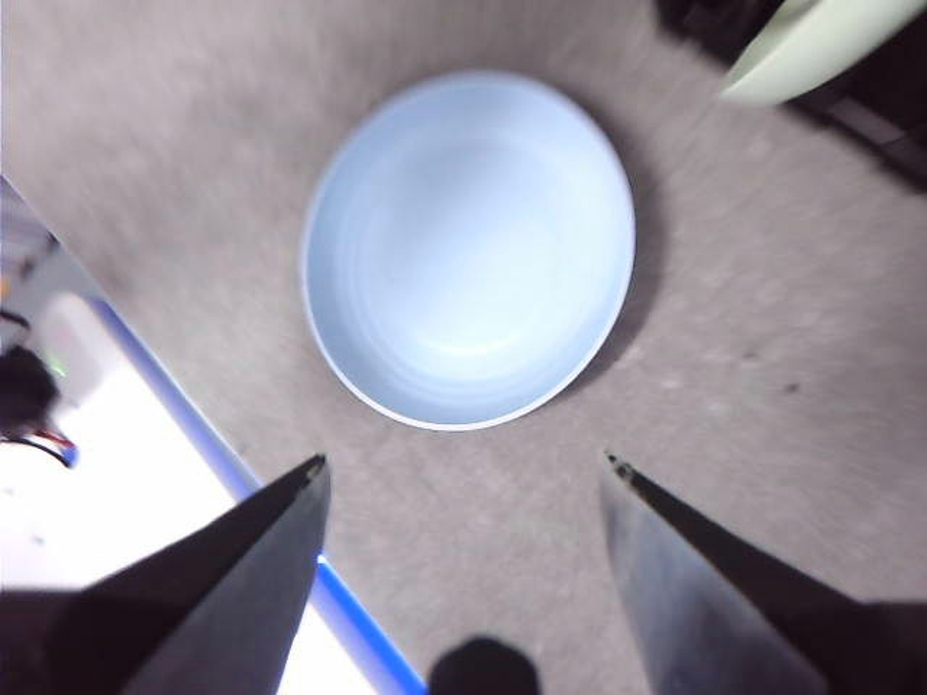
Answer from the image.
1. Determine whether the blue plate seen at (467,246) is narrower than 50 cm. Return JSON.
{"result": true}
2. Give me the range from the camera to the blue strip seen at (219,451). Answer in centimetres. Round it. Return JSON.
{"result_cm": 44}
